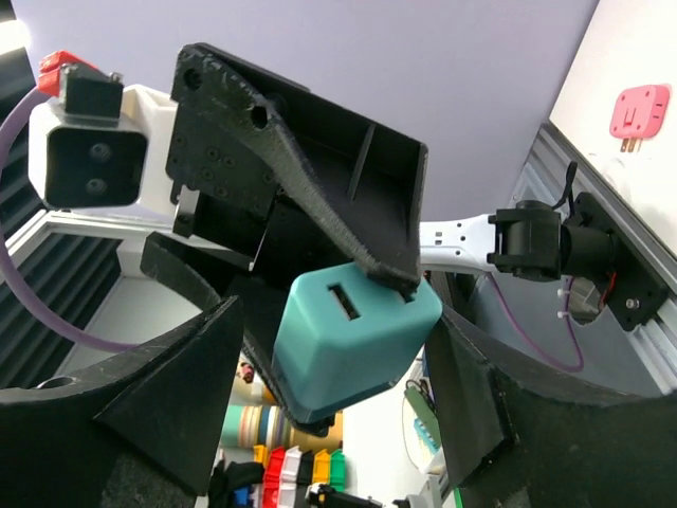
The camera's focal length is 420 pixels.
how far sideways is the teal charger block located at column 351, row 336 from the tool tip
Use centimetres. Use signs: + is left.
Answer:
-0.7
How far back from the lens is the teal charger block located at column 351, row 336 (centimetres)?
Answer:
10.1
